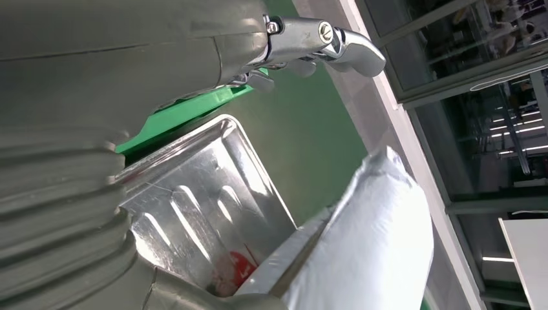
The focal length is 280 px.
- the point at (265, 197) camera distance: 13.7in
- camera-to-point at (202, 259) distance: 10.8in
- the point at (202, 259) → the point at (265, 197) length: 4.2in
